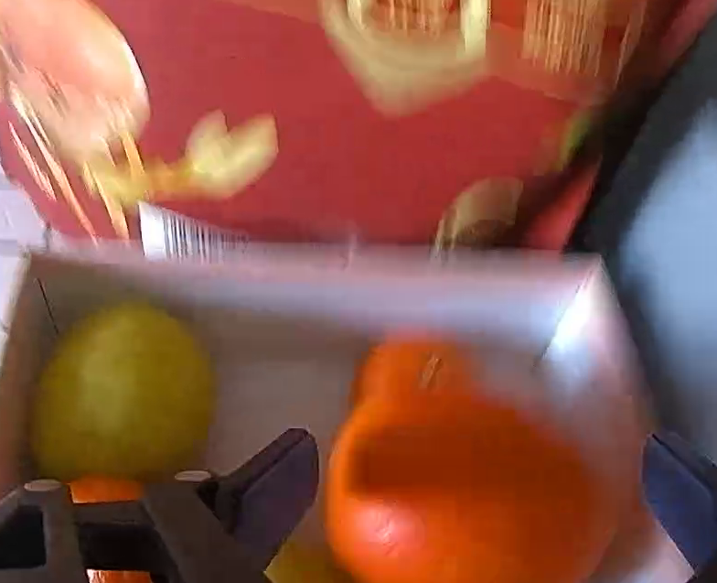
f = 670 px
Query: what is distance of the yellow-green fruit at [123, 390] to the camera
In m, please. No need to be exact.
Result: That's 0.19 m.
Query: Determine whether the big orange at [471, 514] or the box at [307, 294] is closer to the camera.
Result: Closer: the big orange
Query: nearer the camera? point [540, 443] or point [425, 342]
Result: Point [540, 443], by the look of it.
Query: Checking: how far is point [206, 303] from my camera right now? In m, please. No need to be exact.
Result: Roughly 0.22 m from the viewpoint.
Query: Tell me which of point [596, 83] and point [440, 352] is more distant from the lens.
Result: The farther one is point [440, 352].
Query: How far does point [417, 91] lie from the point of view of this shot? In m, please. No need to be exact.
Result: 0.18 m, roughly.
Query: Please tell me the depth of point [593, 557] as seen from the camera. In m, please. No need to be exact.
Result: Approximately 0.17 m.
